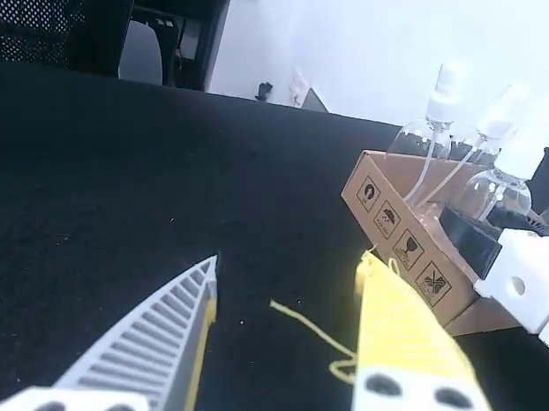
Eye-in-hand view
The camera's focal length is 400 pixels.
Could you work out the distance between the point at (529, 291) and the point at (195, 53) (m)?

1.866

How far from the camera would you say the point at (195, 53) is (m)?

1.838

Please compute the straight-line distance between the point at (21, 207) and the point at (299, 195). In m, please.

0.218

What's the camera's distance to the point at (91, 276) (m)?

0.241

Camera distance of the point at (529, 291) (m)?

0.198

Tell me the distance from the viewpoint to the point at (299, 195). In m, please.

0.370

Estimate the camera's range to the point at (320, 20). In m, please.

1.477

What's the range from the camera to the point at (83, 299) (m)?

0.229

